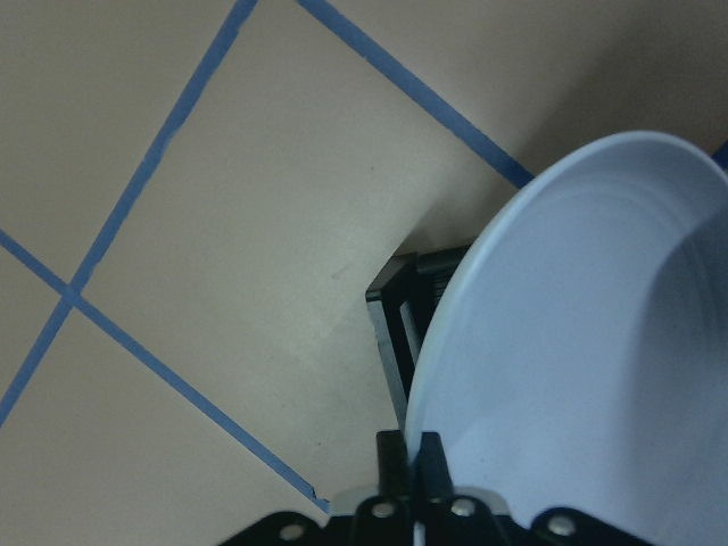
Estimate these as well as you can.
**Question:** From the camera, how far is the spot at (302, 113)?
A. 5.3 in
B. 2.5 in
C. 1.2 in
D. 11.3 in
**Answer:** D

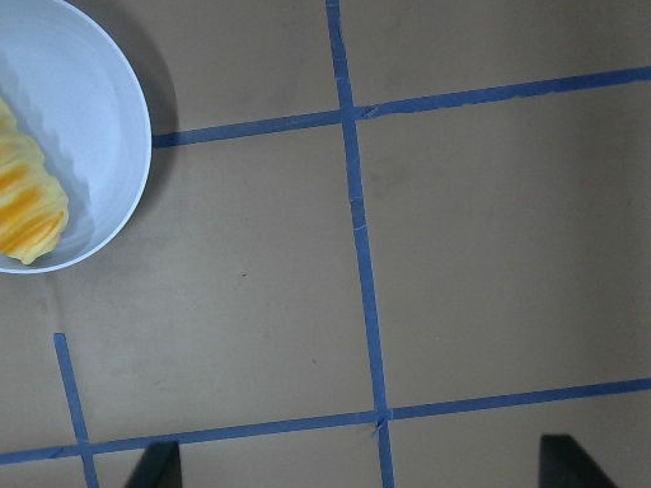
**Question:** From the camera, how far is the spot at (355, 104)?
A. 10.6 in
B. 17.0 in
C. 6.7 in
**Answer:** B

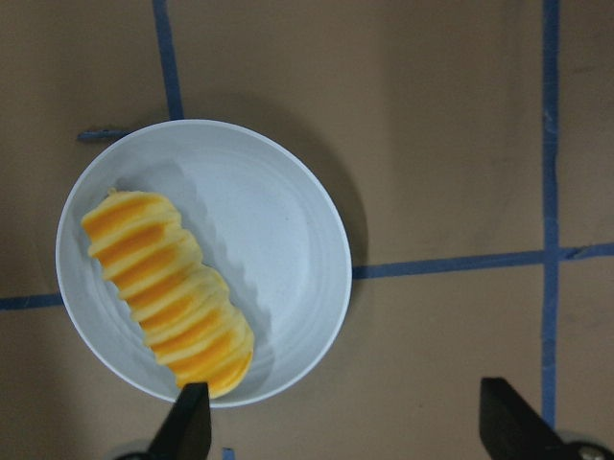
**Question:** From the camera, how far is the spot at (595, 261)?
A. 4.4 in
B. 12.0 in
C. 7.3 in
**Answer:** B

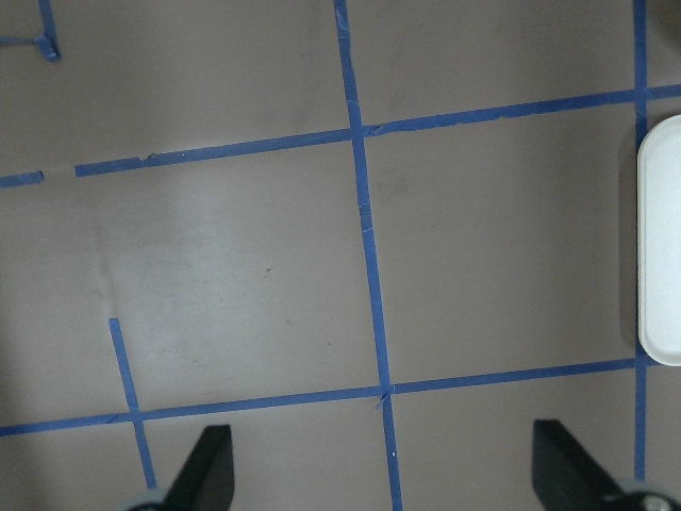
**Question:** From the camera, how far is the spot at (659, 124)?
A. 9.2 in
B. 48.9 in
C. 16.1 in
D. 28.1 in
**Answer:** C

